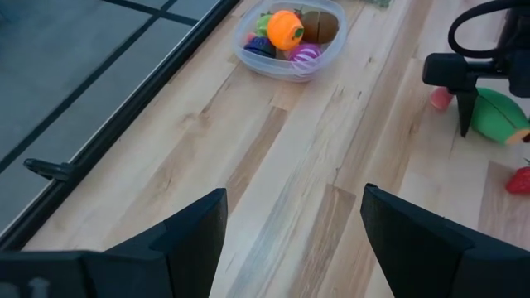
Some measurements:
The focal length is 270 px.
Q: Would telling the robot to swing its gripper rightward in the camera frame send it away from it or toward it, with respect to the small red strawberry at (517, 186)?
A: toward it
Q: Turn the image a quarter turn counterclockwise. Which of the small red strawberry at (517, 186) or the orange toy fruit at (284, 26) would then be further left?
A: the orange toy fruit
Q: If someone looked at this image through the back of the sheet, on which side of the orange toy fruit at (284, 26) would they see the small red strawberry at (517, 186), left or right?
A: left
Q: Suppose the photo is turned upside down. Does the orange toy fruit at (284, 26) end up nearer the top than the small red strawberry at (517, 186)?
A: no
